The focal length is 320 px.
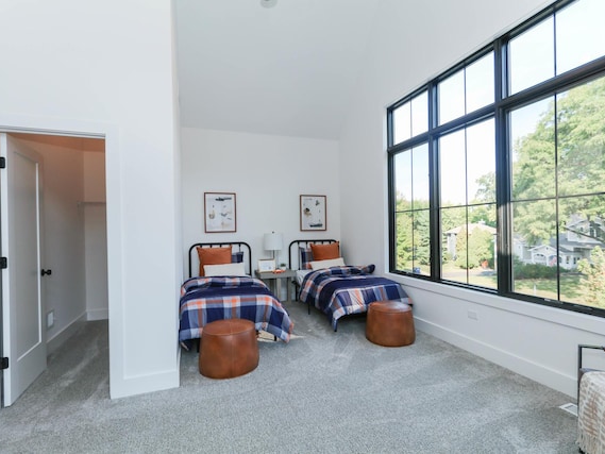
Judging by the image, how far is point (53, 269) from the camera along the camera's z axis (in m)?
3.63

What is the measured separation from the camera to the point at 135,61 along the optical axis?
244 centimetres

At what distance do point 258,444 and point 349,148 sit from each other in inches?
180

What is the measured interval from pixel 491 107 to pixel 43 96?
3.60 m

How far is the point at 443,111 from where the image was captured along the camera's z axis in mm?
3530

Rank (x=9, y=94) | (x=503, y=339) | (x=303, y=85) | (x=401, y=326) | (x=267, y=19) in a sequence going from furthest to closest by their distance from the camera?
(x=303, y=85), (x=267, y=19), (x=401, y=326), (x=503, y=339), (x=9, y=94)

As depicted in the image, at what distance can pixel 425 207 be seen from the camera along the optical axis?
12.6 feet

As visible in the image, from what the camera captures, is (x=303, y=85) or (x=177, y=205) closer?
(x=177, y=205)

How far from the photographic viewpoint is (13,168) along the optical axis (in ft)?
7.98

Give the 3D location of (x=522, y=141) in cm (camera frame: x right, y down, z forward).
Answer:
(190, -73, 268)

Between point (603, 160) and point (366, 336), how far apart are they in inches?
101

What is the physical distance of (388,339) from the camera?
128 inches

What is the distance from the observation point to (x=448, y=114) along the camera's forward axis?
346cm

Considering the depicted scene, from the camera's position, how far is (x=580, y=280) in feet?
7.46

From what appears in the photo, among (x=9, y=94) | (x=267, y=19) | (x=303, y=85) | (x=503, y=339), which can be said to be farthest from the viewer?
(x=303, y=85)

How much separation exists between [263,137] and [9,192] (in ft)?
12.1

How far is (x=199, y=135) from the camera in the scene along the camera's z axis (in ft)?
17.1

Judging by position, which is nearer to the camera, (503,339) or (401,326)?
(503,339)

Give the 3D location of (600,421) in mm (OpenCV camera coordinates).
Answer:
(1391, 908, 1442)

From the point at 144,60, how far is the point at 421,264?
3.47m

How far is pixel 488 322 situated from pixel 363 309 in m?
1.27

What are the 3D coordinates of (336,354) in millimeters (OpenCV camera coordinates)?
(334, 1239, 3101)

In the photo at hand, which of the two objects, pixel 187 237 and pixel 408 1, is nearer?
pixel 408 1
